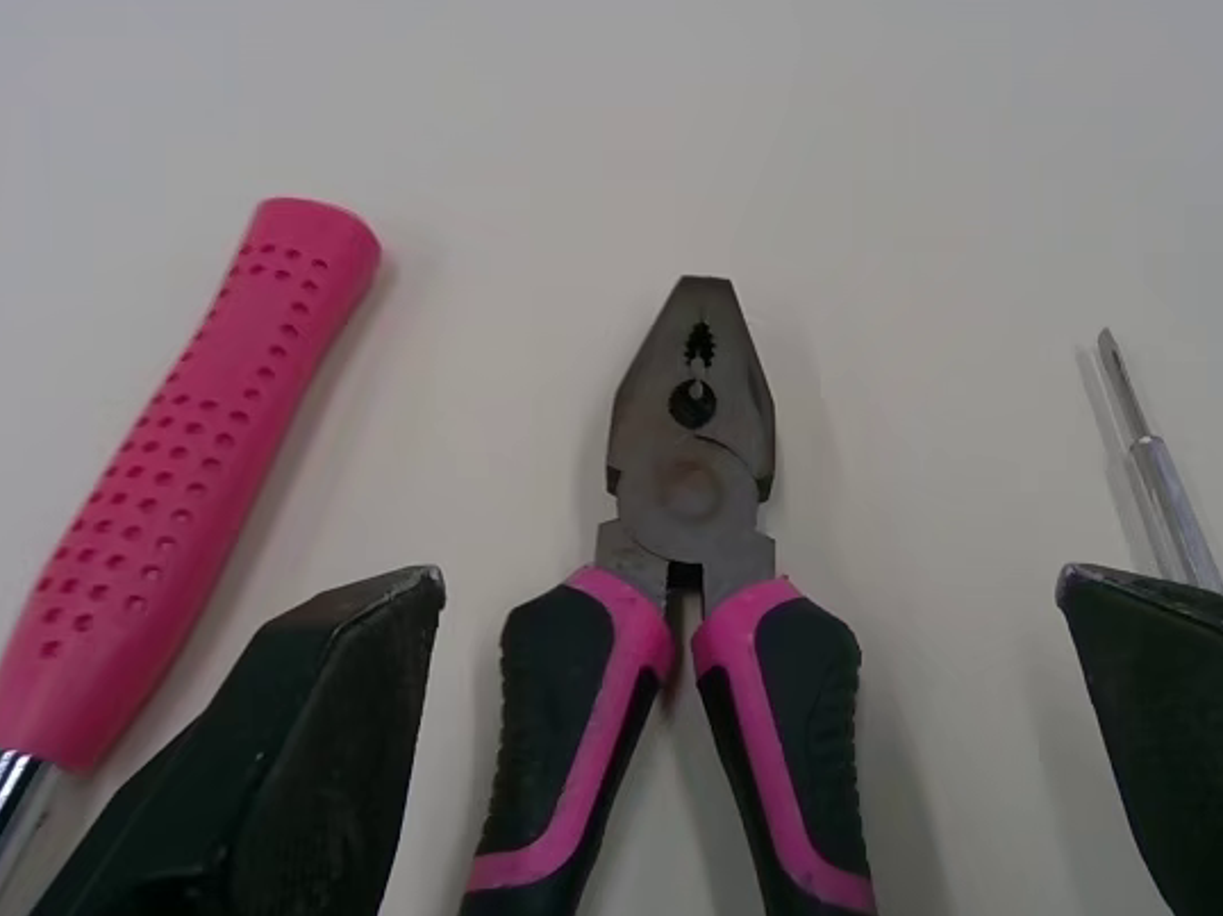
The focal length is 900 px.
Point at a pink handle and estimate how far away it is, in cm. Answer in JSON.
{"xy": [121, 592], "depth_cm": 12.5}
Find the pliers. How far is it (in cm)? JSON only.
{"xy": [692, 428], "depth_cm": 14.1}
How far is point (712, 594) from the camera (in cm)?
12.6
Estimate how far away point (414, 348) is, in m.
0.164
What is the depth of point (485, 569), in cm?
14.1
